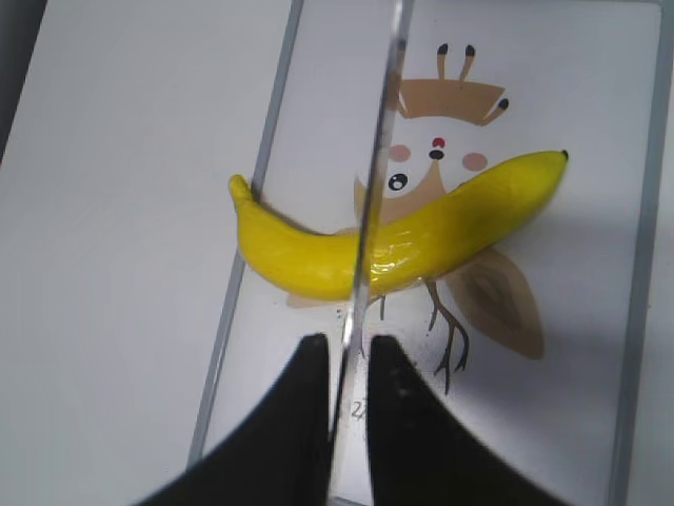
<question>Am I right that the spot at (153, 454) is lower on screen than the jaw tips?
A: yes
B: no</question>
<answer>A</answer>
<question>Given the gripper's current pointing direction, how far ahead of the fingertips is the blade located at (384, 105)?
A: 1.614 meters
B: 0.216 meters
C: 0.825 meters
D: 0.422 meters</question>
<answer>B</answer>
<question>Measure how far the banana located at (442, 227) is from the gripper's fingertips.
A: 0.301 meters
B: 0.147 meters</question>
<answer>B</answer>
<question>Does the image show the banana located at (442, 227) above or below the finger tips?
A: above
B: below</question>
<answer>A</answer>
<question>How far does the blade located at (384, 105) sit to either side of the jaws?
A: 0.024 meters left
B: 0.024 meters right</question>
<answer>B</answer>
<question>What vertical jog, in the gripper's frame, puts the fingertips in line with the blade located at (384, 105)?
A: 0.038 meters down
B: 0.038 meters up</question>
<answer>B</answer>
